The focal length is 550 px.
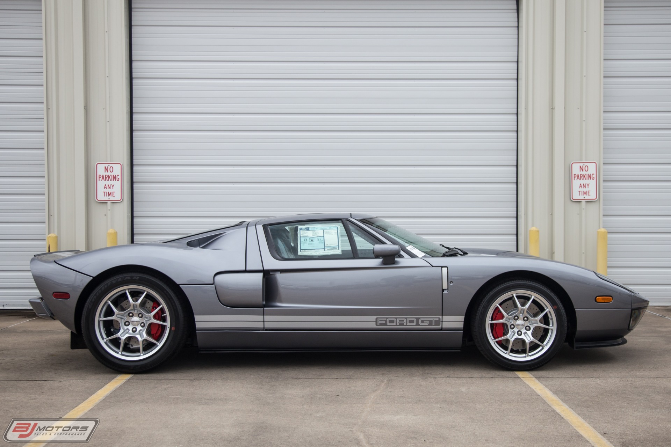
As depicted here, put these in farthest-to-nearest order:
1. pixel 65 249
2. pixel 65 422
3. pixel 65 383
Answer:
pixel 65 249
pixel 65 383
pixel 65 422

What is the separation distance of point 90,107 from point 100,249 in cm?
373

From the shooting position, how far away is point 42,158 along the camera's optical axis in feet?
24.1

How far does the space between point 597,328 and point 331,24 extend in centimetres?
529

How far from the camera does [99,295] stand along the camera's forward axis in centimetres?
394

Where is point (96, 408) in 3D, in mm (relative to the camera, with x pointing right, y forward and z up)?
(-1396, 3227, -1083)

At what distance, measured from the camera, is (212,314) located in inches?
156

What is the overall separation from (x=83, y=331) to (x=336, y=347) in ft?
5.98

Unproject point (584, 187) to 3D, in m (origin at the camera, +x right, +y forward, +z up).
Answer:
(3.24, 7.17, 0.47)

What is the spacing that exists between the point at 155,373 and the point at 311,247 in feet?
4.80

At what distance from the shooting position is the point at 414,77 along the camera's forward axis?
24.3 feet

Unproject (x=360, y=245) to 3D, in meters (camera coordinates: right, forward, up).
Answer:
(0.18, 4.14, -0.16)

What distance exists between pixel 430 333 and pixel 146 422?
6.52 feet

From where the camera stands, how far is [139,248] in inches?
161

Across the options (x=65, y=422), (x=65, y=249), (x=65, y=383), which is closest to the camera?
(x=65, y=422)

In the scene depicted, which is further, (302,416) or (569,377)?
(569,377)

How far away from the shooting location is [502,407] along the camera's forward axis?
10.4 feet

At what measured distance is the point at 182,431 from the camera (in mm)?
2863

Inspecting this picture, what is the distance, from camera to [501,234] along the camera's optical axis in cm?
739

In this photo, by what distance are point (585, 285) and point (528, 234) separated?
341cm

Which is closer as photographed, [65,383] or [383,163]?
[65,383]

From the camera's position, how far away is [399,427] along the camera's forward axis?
2.88m
